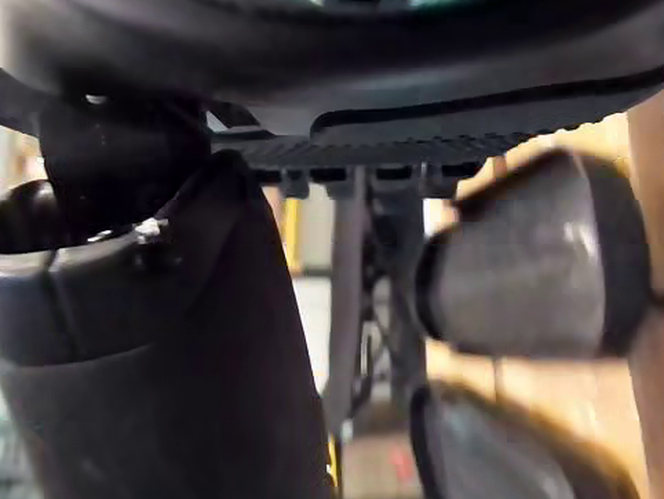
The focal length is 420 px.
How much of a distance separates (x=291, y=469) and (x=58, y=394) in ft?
0.140

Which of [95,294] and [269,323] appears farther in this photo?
[269,323]

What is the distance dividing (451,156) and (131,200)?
62 mm

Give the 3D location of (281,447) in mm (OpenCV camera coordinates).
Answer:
(-9, 34, 74)

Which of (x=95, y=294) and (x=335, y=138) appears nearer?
(x=95, y=294)

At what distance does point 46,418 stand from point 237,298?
0.029 metres

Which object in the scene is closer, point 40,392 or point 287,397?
point 40,392

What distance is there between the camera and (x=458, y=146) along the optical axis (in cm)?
8.1

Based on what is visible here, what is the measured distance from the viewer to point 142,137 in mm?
56

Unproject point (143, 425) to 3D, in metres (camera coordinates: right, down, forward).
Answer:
(-0.025, 0.024, 0.056)

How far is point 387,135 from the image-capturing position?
2.73 inches

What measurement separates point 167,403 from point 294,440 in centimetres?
3.0

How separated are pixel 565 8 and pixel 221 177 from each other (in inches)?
1.92

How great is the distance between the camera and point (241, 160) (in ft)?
0.226

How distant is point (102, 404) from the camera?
0.179 ft

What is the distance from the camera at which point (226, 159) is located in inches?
2.59

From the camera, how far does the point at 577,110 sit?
62 millimetres

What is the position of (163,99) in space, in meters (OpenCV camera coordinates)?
(-0.024, -0.021, 0.056)

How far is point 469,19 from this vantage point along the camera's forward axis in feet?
0.160

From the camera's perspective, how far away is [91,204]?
0.059 metres
